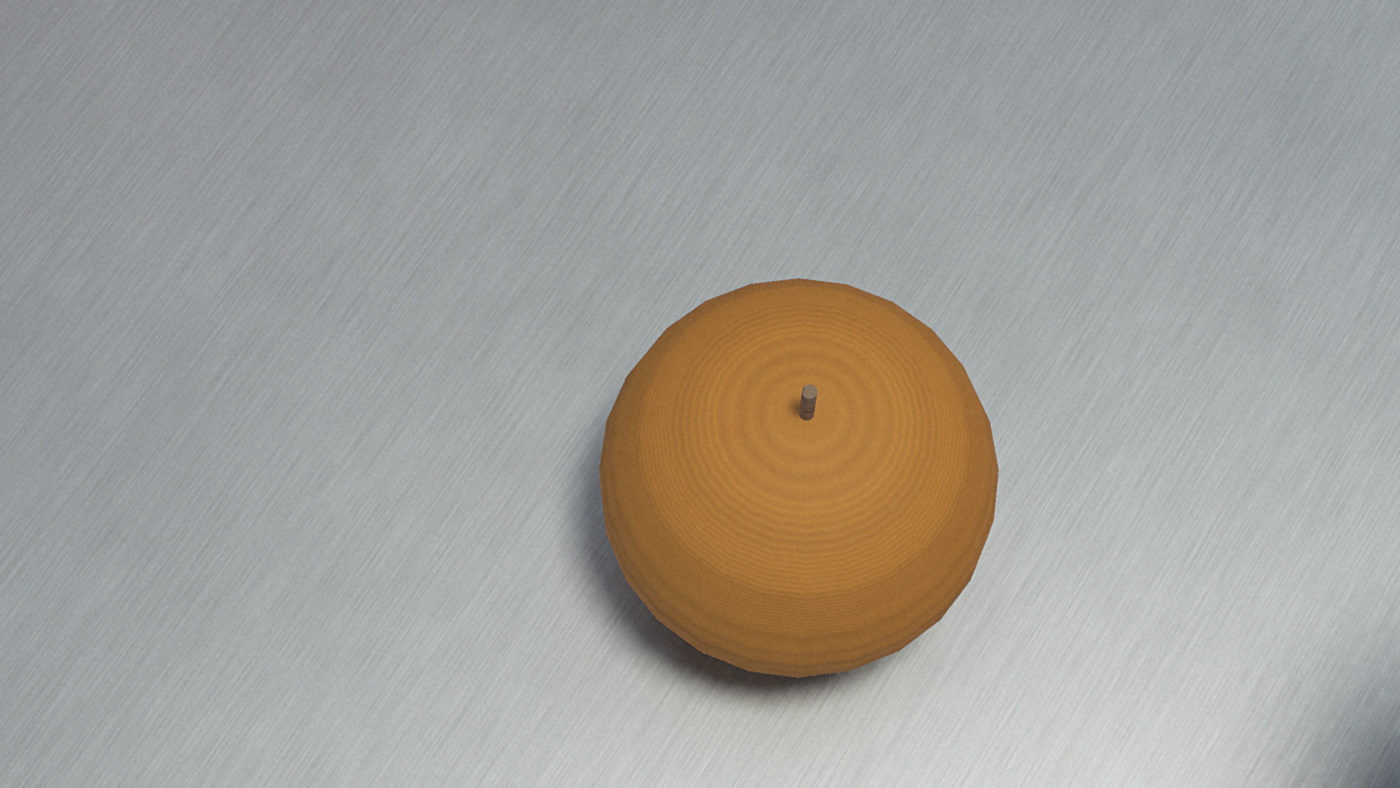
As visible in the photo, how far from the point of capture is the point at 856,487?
46.0 cm

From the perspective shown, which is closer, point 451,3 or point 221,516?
point 221,516

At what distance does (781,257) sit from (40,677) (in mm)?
159

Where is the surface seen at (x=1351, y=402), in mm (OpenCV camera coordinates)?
(124, 2, 533)

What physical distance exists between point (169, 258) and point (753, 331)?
0.132 metres

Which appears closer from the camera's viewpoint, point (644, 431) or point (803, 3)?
point (644, 431)

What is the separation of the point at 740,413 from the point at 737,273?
8.2 centimetres

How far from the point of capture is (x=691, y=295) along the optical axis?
53.9 cm

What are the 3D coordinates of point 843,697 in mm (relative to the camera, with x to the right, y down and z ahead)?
(26, 55, 511)

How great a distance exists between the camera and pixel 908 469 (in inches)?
18.25

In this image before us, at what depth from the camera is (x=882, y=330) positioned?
0.474 m

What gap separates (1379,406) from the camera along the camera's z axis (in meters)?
0.533

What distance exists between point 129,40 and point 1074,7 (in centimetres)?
18.8

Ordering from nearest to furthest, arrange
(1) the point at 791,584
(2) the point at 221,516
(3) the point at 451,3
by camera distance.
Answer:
1. (1) the point at 791,584
2. (2) the point at 221,516
3. (3) the point at 451,3

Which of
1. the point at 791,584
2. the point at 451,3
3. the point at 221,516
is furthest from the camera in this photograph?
the point at 451,3

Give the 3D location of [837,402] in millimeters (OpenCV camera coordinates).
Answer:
(23, 1, 463)

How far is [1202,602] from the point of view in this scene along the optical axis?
518 mm

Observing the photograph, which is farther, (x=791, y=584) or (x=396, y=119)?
(x=396, y=119)

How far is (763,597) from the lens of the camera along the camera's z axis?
18.26 inches

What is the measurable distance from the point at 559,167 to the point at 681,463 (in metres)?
0.103

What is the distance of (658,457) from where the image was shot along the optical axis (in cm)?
46.8

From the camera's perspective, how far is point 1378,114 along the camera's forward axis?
1.820 feet
